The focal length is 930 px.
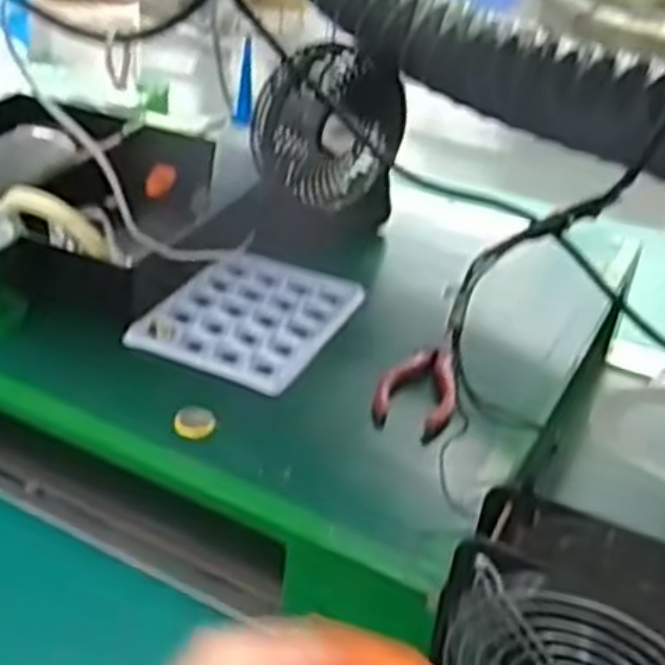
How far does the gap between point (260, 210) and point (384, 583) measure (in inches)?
15.09

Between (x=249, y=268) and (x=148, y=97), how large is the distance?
48.1 centimetres

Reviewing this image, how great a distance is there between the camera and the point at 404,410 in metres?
0.623

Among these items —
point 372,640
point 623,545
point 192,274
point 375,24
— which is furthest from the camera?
point 375,24

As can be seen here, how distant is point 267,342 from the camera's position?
67.1 centimetres

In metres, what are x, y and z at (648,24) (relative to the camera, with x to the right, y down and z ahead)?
(0.119, -0.116, 0.364)

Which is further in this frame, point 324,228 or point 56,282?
point 324,228

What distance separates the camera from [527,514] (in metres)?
0.501

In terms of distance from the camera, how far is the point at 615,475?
0.763 metres

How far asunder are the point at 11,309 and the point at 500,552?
0.396 metres

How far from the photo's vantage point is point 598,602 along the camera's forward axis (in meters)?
0.459

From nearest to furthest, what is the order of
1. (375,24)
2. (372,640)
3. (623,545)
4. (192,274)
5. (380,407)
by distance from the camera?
(372,640), (623,545), (380,407), (192,274), (375,24)

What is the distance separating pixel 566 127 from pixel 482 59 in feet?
0.310

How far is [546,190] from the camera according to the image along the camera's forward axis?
1214mm

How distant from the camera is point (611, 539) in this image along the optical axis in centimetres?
47.3

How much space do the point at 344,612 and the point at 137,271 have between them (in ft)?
0.915

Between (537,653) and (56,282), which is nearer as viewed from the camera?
(537,653)

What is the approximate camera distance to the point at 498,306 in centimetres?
76.5

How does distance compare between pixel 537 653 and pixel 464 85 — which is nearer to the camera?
pixel 537 653

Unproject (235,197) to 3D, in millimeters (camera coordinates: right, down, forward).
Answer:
(-84, -116, 796)

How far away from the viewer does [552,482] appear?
0.793 meters

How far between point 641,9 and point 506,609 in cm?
28.0

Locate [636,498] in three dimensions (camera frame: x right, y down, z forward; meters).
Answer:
(0.235, 0.128, 0.752)
